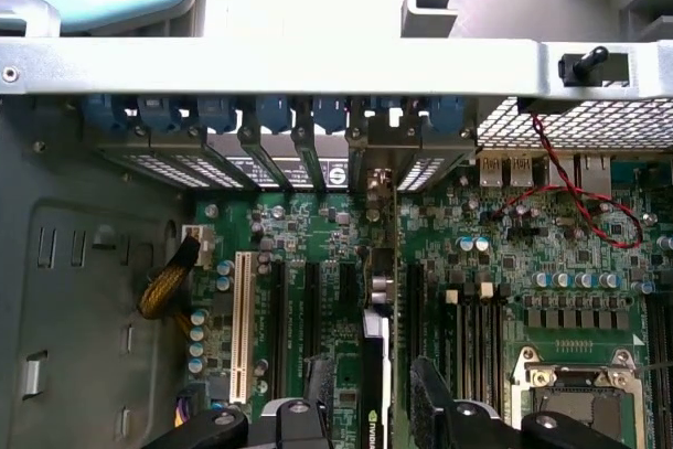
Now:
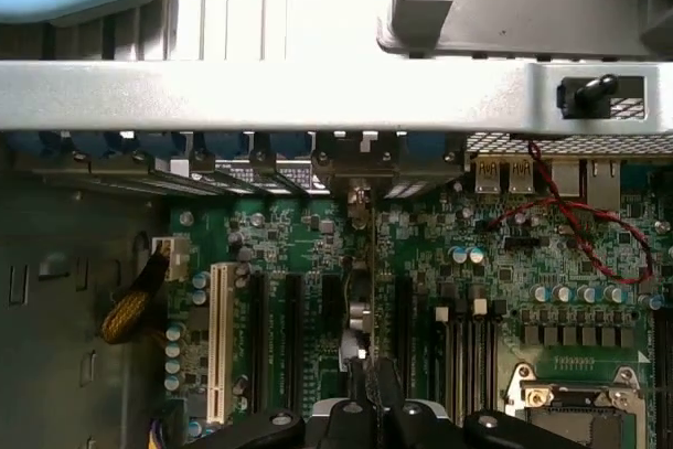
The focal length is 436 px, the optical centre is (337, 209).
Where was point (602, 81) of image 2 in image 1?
[595, 52]
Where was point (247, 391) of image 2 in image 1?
[268, 372]
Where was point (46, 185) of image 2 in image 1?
[103, 163]
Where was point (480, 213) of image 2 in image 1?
[484, 206]
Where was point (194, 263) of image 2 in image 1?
[218, 252]
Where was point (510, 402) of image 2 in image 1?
[516, 382]
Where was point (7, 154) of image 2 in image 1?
[77, 130]
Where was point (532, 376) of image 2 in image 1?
[535, 358]
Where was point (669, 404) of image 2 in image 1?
[663, 383]
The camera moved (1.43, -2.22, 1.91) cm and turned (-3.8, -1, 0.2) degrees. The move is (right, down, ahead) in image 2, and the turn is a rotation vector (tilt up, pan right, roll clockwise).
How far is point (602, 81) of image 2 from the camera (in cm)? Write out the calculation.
Match in image 1: (595, 52)
Lens distortion: small
Without the rotation = (595, 52) rotated by (3.8, 1, -0.2) degrees = (612, 16)
Disparity in y = 16 - 81 = -65 px
Pixels from centre = 16 - 209 = -193 px
Depth = (focal length * move down - pixels from centre * move ahead) / disparity = (436 * (-2.22) - (-193) * 1.91) / (-65) = (-967.92 - (-368.63)) / (-65) = -599.29 / (-65) = 9.2 cm
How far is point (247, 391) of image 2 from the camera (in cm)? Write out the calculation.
Match in image 1: (268, 372)
Lens distortion: small
Without the rotation = (268, 372) rotated by (3.8, 1, -0.2) degrees = (278, 340)
Disparity in y = 340 - 391 = -51 px
Pixels from centre = 340 - 209 = 131 px
Depth = (focal length * move down - pixels from centre * move ahead) / disparity = (436 * (-2.22) - 131 * 1.91) / (-51) = (-967.92 - 250.21) / (-51) = -1218.13 / (-51) = 23.9 cm
